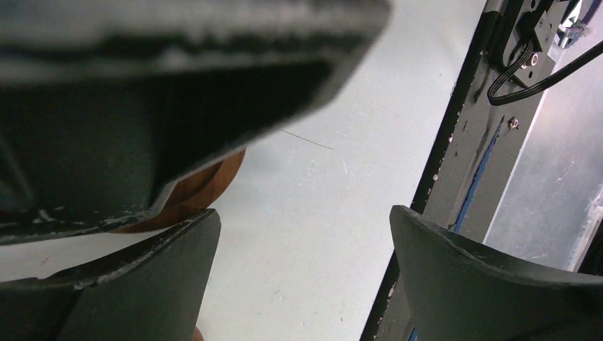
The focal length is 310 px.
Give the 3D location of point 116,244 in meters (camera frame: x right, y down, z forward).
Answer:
(-0.082, 0.032, 0.133)

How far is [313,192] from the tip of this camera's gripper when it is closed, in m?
0.04

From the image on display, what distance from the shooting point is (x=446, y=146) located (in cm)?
24.2

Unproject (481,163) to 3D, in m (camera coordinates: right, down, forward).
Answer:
(0.160, -0.006, 0.273)

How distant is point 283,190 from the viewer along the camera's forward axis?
0.17 metres

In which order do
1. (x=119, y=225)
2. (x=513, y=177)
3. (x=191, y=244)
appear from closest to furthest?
1. (x=119, y=225)
2. (x=191, y=244)
3. (x=513, y=177)

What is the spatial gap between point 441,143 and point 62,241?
0.24 m

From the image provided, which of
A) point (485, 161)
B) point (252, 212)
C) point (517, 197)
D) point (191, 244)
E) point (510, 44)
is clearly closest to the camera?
point (191, 244)

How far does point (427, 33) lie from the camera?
19.6 cm

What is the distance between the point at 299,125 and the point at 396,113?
7.5cm

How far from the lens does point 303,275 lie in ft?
0.66

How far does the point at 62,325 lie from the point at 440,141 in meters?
0.24

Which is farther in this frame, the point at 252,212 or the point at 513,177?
the point at 513,177

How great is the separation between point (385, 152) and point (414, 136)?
2.9 centimetres

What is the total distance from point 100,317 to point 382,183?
0.18 metres

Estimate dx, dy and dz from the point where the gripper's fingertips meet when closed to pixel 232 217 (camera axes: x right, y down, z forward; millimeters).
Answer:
(-36, 5, 10)

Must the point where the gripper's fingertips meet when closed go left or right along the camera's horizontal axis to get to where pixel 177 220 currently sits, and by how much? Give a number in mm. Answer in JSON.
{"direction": "left", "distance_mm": 57}

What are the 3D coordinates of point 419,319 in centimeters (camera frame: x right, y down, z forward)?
(4.1, 5.2, 10.7)

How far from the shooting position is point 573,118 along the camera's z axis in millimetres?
359

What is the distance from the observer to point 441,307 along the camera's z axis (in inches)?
3.49

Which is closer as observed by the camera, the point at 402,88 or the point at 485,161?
the point at 402,88

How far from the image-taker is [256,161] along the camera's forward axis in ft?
0.52

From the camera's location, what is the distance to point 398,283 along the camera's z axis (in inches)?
10.16

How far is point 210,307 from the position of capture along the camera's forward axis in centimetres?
16.8

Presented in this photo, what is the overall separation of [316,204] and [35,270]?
0.439 ft

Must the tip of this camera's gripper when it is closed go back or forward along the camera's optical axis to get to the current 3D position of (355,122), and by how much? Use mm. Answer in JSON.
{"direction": "forward", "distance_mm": 37}
